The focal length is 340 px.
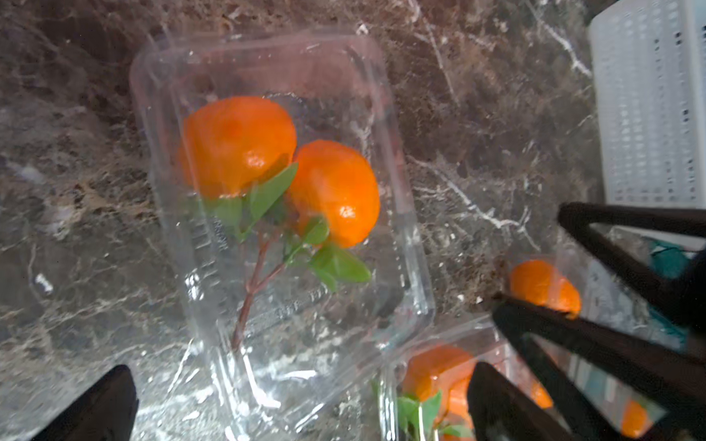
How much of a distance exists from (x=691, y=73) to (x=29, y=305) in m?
0.630

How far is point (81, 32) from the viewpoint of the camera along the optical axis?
0.148 metres

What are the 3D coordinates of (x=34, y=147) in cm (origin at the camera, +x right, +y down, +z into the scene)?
(-15.2, -3.3, 13.9)

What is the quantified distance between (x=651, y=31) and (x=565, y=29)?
0.084 metres

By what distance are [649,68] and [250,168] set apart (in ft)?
1.757

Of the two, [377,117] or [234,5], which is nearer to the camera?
[234,5]

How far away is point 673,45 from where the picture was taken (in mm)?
441

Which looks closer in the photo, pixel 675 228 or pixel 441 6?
pixel 675 228

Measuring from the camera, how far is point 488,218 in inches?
14.75

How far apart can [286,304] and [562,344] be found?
148 millimetres

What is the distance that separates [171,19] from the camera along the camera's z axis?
0.176 meters

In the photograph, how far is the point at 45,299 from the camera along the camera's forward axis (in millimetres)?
145

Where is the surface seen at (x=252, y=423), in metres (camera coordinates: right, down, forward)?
(-0.064, 0.118, 0.216)

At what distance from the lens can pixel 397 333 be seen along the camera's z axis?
0.969ft

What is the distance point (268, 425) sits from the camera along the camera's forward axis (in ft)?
0.733

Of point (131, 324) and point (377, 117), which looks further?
point (377, 117)

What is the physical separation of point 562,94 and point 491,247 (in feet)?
0.795

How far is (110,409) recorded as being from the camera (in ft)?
0.258

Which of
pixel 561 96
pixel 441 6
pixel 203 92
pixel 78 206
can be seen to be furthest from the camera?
pixel 561 96

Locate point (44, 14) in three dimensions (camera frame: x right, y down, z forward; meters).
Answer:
(-0.151, -0.095, 0.138)

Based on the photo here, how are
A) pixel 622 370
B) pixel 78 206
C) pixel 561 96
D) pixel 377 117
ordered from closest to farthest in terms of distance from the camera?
pixel 622 370 < pixel 78 206 < pixel 377 117 < pixel 561 96

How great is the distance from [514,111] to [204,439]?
1.344 feet

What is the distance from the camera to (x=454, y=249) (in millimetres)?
340
